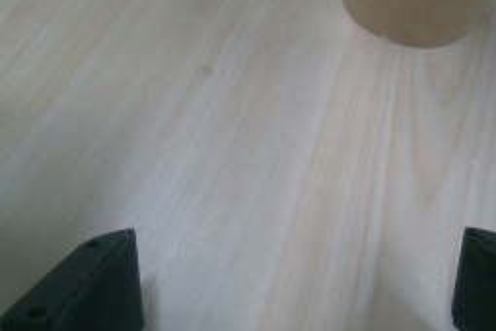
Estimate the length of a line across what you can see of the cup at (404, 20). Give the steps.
Physical size ≈ 4.3 cm
Opposite edges: (356, 20), (475, 20)
Apparent size = 475 - 356 = 119 px
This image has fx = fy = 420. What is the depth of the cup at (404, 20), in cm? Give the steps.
Distance from the camera = focal length * physical size / apparent size = 420 * 4.3 / 119 = 15.2 cm
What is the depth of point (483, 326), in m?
0.085
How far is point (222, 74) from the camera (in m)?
0.145
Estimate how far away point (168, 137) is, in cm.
13.1
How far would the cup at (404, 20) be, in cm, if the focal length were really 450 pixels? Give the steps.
Distance from the camera = focal length * physical size / apparent size = 450 * 4.3 / 119 = 16.3 cm
